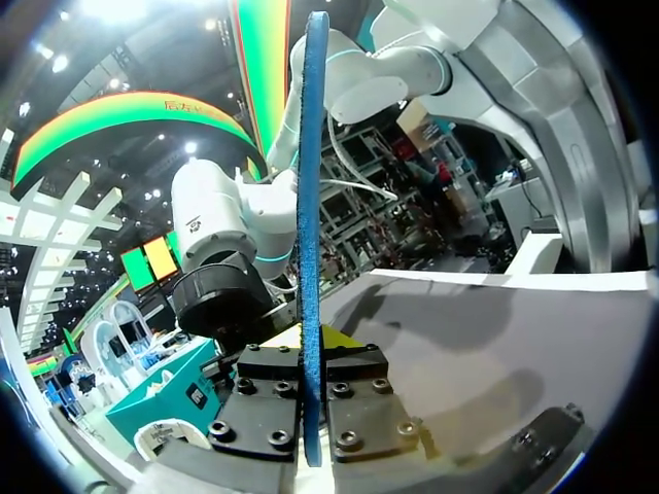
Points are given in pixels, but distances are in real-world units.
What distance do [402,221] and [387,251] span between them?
519 mm

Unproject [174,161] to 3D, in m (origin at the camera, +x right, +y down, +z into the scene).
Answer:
(-3.684, -2.131, 4.230)

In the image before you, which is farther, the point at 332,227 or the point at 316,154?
the point at 332,227

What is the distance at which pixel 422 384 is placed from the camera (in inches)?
8.35

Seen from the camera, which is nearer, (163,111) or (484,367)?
(484,367)

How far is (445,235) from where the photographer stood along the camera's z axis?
8.194 ft

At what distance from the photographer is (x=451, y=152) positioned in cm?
176.9

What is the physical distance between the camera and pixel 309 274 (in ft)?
0.248

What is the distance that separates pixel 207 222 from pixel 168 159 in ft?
18.612

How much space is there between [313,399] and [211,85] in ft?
17.254

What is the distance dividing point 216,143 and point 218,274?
5.761m

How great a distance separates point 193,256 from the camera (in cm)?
20.2

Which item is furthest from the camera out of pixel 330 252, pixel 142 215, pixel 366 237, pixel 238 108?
pixel 142 215

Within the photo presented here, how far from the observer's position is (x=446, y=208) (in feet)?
8.808

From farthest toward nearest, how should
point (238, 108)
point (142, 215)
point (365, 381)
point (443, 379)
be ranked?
point (142, 215)
point (238, 108)
point (443, 379)
point (365, 381)

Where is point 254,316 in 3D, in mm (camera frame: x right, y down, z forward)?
(-60, 62, 181)

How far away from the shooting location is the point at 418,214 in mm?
2537

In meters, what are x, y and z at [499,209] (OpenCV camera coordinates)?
(1.576, -0.328, 1.437)

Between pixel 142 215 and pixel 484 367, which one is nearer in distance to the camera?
pixel 484 367

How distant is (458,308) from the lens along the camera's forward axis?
30.8 centimetres

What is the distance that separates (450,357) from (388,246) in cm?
237.8

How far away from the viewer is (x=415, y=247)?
9.296 feet

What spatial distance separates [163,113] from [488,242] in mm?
5063
